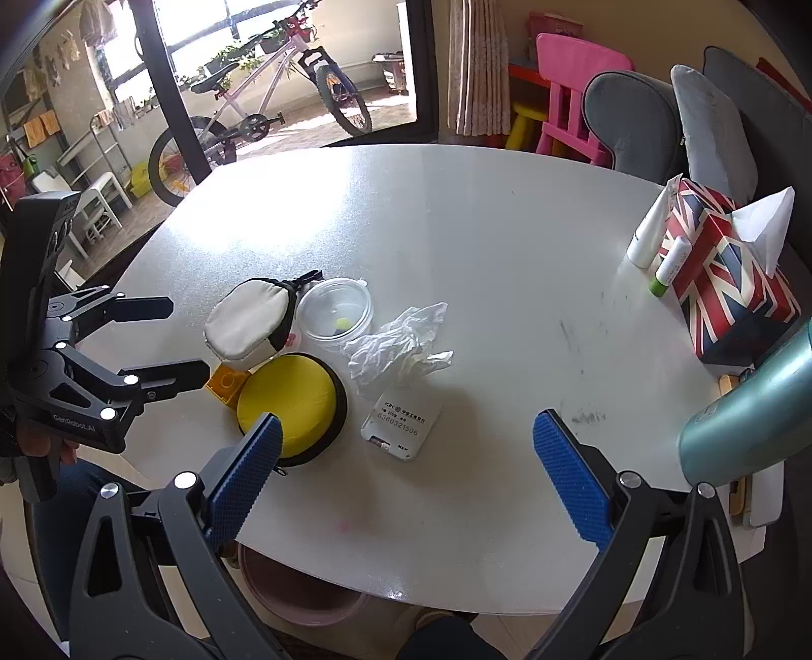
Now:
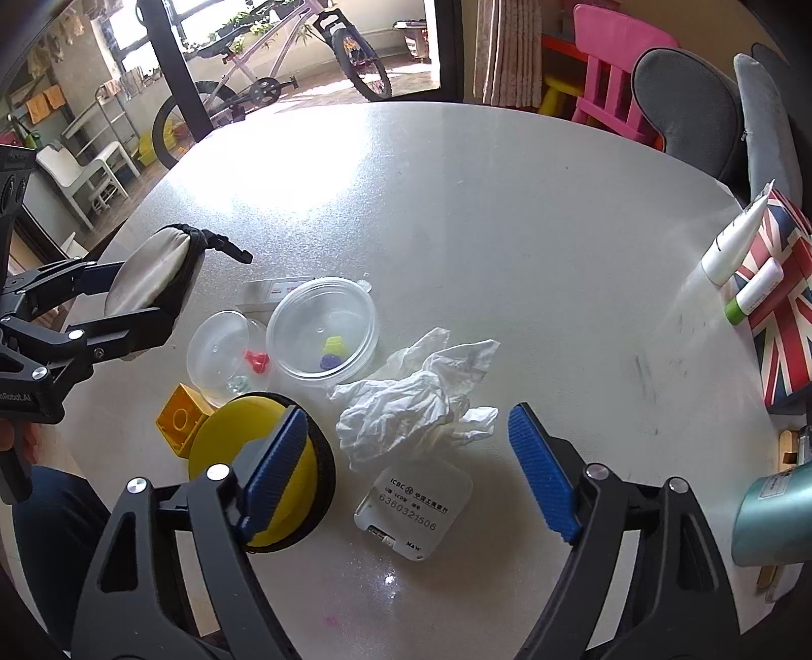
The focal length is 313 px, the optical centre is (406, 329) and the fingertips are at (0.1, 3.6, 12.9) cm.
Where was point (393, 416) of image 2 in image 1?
[385, 349]
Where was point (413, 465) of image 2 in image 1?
[399, 389]
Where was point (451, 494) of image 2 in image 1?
[427, 409]
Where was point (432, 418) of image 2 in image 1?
[408, 348]
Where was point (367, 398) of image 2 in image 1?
[368, 344]
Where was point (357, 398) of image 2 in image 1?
[361, 346]
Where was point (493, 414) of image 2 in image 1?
[450, 354]
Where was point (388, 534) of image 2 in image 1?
[385, 441]
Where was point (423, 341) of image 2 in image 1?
[403, 316]
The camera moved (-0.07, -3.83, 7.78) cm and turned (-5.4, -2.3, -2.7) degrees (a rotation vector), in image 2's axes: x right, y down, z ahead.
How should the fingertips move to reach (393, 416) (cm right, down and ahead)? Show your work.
Match in image 1: (385, 349)
Lens distortion: small
Corrected for the turn = (385, 349) rotated by (5.4, 2.3, 2.7) degrees = (397, 319)
Shift in y = 319 − 416 = -97 px
Pixels from centre = 319 − 329 = -10 px
Depth = (focal length × move down − pixels from centre × move ahead) / shift = (313 × (-3.83) − (-10) × 7.78) / (-97) = (-1198.79 − (-77.8)) / (-97) = -1120.99 / (-97) = 11.6 cm
Right of the camera = (x − centre x) × depth / focal length = (393 − 406) × 11.6 / 313 = -0.5 cm
Down from the camera = (y − centre y) × depth / focal length = (416 − 329) × 11.6 / 313 = 3.2 cm
From the fingertips = (right, down, depth) − fingertips = (-0.5, 3.2, 11.6) − (0.1, 3.6, 12.9) = (-0.6, -0.4, -1.3) cm
Between the fingers? yes
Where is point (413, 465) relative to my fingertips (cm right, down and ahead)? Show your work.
Match in image 1: (399, 389)
Lens distortion: too large to triangulate
Depth ≈ 13.0 cm
Right of the camera ≈ 0.3 cm
Down from the camera ≈ 6.1 cm
From the fingertips = (right, down, depth) − fingertips = (0.3, 6.1, 13.0) − (0.1, 3.6, 12.9) = (0.2, 2.5, 0.1) cm
Between the fingers? no
